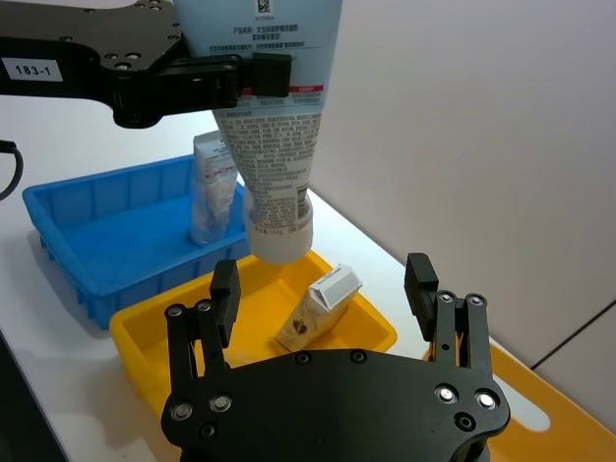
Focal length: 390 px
Looking through the camera, the surface at (347,45) is about 0.595 m away.
By my estimate, the surface at (286,233) is 0.231 m from the camera.
From the viewpoint of this photo, the surface at (341,146) is 0.671 m away.
Comparing the surface at (151,72) and the surface at (338,391), the smaller distance from the camera belongs to the surface at (338,391).
Seen from the camera, the surface at (72,424) lies at a depth of 0.340 m.
